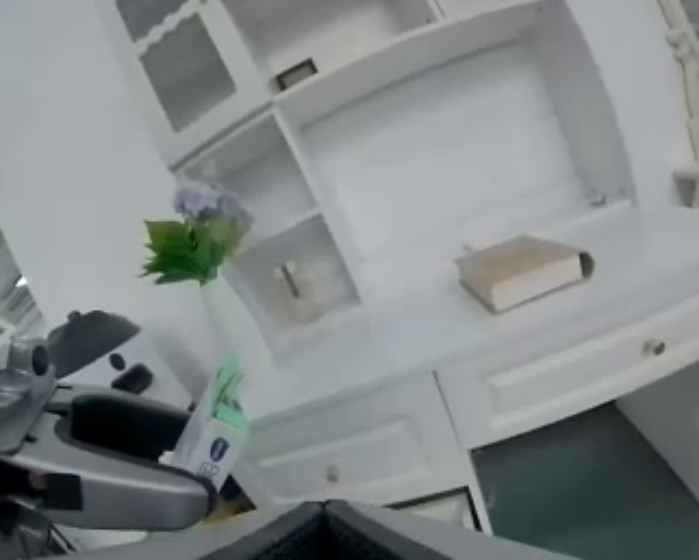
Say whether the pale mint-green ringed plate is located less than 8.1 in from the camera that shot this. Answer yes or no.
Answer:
I can't spot any pale mint-green ringed plate.
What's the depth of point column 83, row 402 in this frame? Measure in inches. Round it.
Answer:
Around 6 in.
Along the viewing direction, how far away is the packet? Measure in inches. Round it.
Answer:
The camera is 6 in from the packet.
